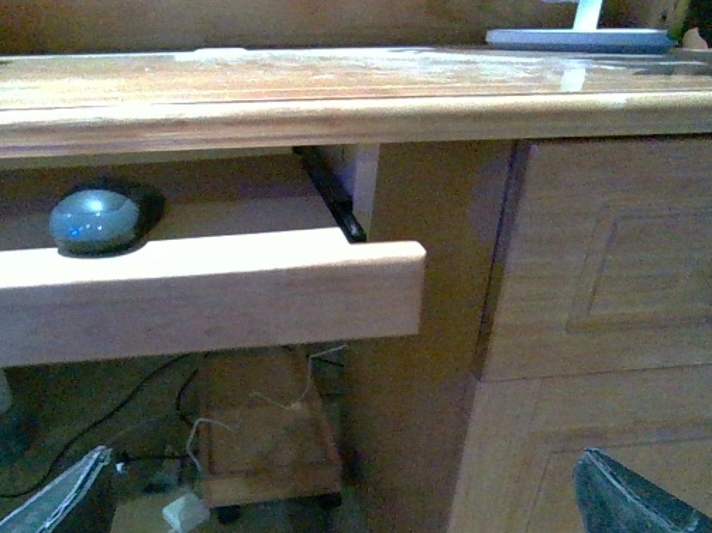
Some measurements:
* **end effector tip to the black slide rail distance:** 11.9 in
